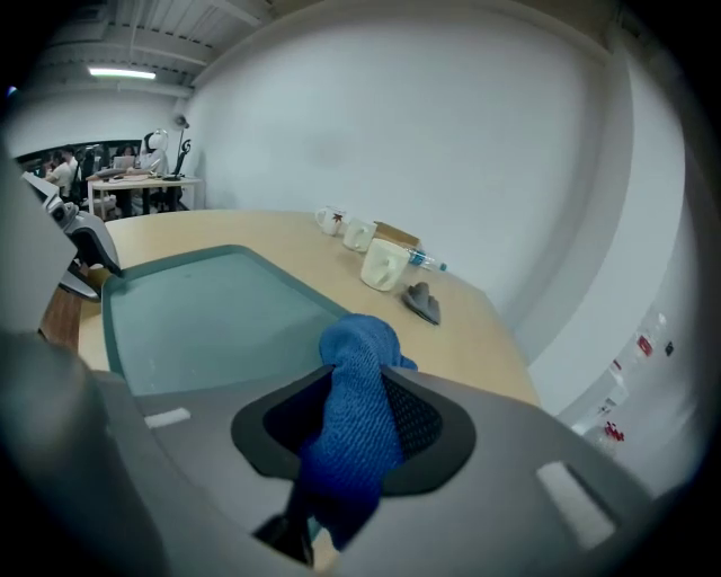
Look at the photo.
camera-nearest of the spot at (375, 376) and the spot at (211, 311) = spot at (375, 376)
range to the spot at (391, 320) (m) = 0.278
the spot at (479, 328) observed depth (m) = 0.365
Distance (the spot at (211, 311), the spot at (394, 191)) (m) = 0.897
the spot at (214, 340)–the spot at (376, 394) distance (m) = 0.162
the spot at (376, 394) observed depth (m) = 0.081
